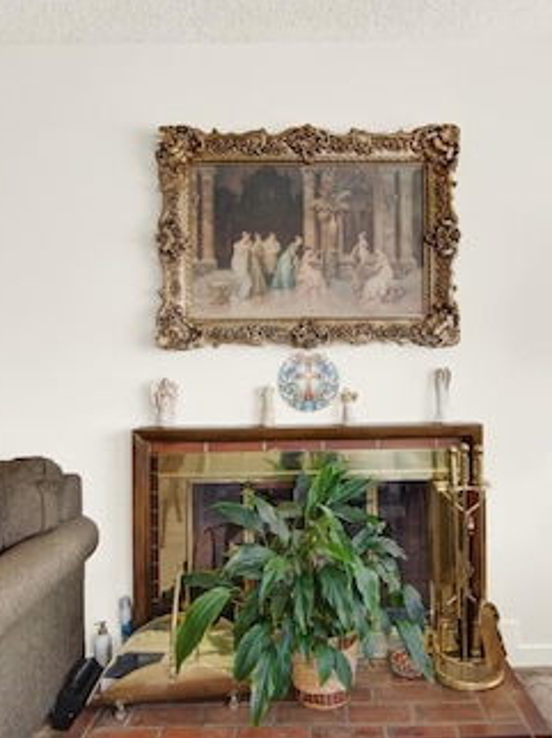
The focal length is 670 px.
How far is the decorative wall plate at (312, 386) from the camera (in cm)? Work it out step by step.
Edges: (276, 382), (340, 382)
Actual span ≈ 25.0 cm
Span in the image = 340 − 276 = 64 px
Depth = focal length × actual span / span in the image = 670 × 25.0 / 64 = 261.7 cm
